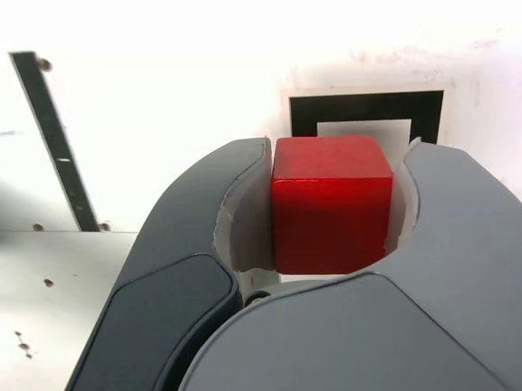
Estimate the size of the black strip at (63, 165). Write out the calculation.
Physical size ≈ 14.8 cm
Endpoints: (22, 53), (88, 231)
Apparent size = √((88 - 22)² + (231 - 53)²) = 190 px
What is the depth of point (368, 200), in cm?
11.1
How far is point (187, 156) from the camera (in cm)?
26.1
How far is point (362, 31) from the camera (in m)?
0.210
